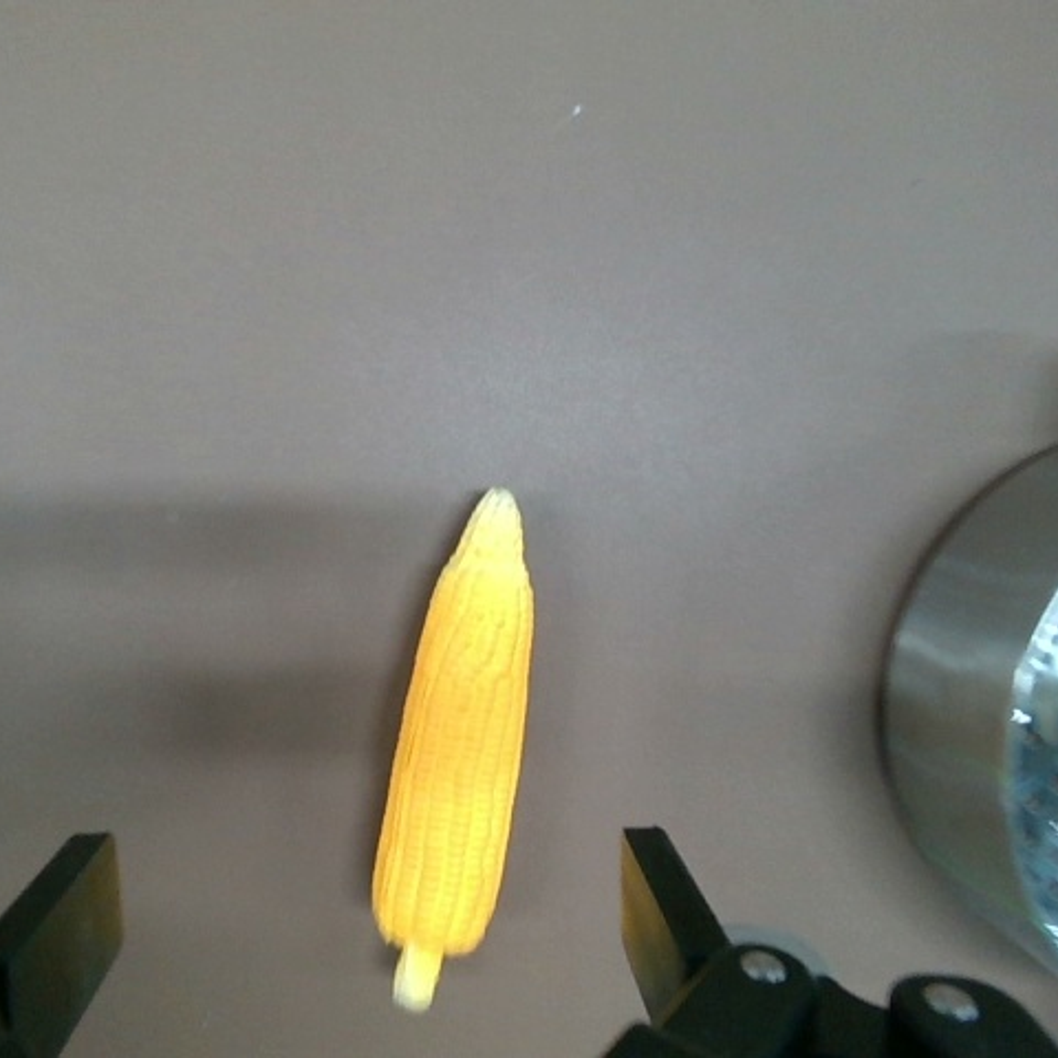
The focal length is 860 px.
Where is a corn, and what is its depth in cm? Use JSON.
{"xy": [461, 752], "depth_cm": 29.7}
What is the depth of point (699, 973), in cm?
10.8
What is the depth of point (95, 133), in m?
0.318
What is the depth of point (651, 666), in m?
0.342
